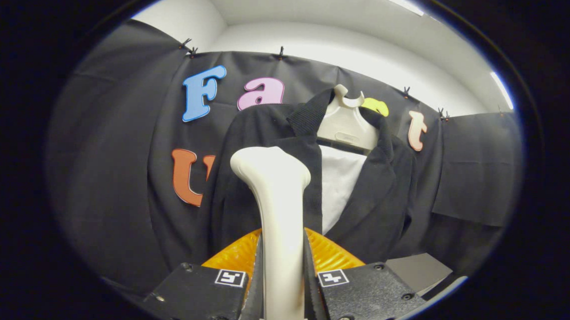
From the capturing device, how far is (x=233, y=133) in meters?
0.267

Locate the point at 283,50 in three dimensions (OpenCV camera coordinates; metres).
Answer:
(-0.011, -0.721, 0.734)

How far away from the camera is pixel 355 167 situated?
254mm

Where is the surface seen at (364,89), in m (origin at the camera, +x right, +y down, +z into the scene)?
(0.420, -0.437, 0.722)

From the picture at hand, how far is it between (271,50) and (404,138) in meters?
0.925

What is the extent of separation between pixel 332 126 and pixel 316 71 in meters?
0.651

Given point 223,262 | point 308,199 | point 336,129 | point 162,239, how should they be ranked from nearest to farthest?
point 223,262 → point 308,199 → point 336,129 → point 162,239

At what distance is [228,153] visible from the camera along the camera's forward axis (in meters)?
0.258

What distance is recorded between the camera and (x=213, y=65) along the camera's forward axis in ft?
2.262

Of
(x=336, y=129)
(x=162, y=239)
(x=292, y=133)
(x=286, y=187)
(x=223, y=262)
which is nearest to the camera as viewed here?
(x=223, y=262)

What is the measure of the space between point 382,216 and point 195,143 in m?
0.770

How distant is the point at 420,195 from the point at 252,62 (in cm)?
134.1

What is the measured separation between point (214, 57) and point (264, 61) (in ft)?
0.988

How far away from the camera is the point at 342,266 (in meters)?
0.074

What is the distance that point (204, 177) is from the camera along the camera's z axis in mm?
673

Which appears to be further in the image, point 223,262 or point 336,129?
point 336,129

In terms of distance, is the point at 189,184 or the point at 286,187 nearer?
the point at 286,187

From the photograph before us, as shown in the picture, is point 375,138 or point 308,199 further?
point 375,138

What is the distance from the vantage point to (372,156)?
0.253m

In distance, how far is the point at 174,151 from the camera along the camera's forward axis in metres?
0.668

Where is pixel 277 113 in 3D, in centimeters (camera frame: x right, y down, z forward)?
(-1.3, -9.3, 27.5)

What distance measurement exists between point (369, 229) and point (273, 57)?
958 mm

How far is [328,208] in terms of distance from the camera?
0.793 feet
